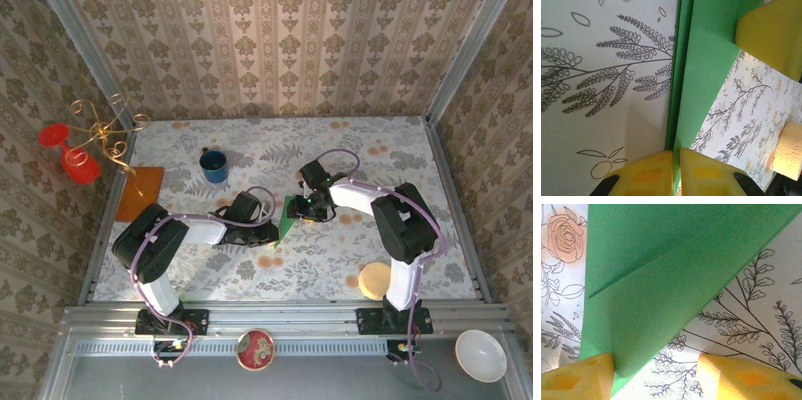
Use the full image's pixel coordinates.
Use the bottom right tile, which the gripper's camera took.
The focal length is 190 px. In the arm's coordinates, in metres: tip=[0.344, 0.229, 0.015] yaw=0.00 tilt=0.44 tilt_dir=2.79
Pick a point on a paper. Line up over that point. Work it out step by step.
Paper: at (665, 271)
Where the gripper would land: (663, 354)
Gap right in the image ≈ 0.003 m
Gap up in the image ≈ 0.045 m
Image right, in the arm's axes = (cos(yaw), sin(yaw)) = (cos(0.00), sin(0.00)) = (1.000, 0.000)
Image up, in the arm's axes = (-sin(yaw), cos(yaw)) = (0.000, 1.000)
Move = gap right · image right + gap up · image up = 0.003 · (1.000, 0.000) + 0.045 · (0.000, 1.000) = (0.003, 0.045) m
Target = tip + move = (0.344, 0.229) + (0.003, 0.045) = (0.347, 0.274) m
Distance to move = √(0.003² + 0.045²) = 0.045 m
Already lined up (within 0.02 m)? 0.045 ≥ 0.02, so no
